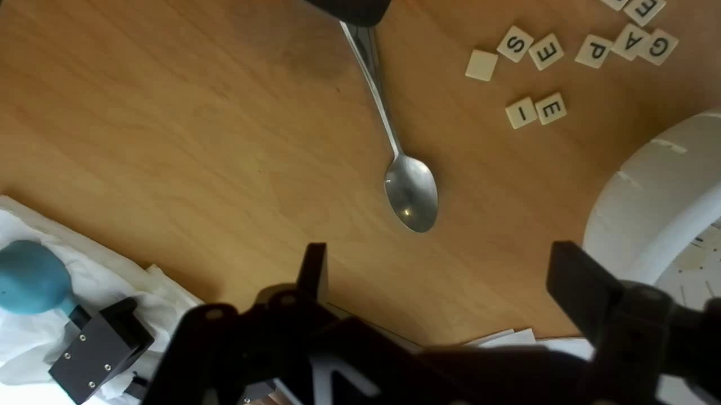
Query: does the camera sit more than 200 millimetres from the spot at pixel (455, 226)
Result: yes
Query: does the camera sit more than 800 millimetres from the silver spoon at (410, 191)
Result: no
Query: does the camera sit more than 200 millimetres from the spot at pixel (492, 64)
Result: yes
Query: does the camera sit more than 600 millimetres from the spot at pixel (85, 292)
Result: no
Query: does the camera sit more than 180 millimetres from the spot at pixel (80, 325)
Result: yes
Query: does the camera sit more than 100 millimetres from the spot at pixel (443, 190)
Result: yes
